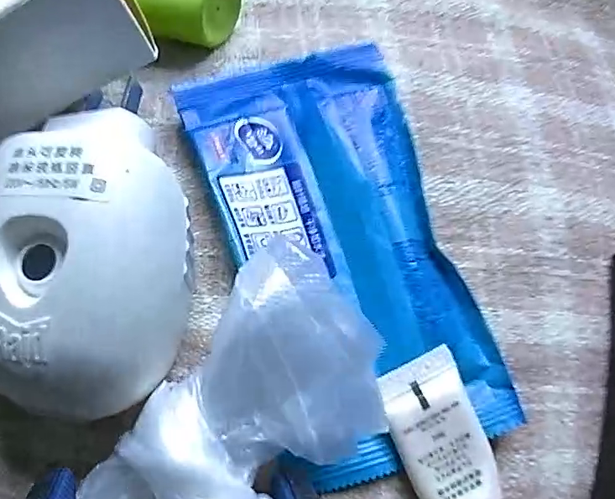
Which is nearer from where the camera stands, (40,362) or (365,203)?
(40,362)

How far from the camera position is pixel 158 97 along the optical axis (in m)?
0.15

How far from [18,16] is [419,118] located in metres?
0.11

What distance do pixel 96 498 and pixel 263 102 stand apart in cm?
11.4

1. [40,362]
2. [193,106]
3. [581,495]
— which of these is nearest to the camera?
[40,362]

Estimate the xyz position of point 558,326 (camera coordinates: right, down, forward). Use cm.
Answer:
(6.9, 1.7, 12.7)

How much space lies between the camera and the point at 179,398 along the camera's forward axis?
97 millimetres

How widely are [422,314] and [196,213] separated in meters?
0.06

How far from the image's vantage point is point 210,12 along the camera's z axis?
14.4 centimetres

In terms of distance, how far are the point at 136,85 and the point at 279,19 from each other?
0.168ft

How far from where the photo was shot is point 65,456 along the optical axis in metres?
0.11

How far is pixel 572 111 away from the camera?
0.15 meters

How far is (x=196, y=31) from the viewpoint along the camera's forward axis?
145mm

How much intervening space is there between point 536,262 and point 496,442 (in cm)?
4.9

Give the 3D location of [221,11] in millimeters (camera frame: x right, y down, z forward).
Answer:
(-22, -75, 148)

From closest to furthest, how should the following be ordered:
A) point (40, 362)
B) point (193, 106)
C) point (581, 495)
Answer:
point (40, 362), point (581, 495), point (193, 106)

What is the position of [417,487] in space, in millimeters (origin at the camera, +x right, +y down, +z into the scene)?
(29, 54, 112)

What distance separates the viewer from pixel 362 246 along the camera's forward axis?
5.20 inches

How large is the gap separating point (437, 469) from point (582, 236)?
0.08 metres

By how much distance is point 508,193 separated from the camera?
139 mm

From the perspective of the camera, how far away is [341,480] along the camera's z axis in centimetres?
11.2

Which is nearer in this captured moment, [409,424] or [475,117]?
[409,424]
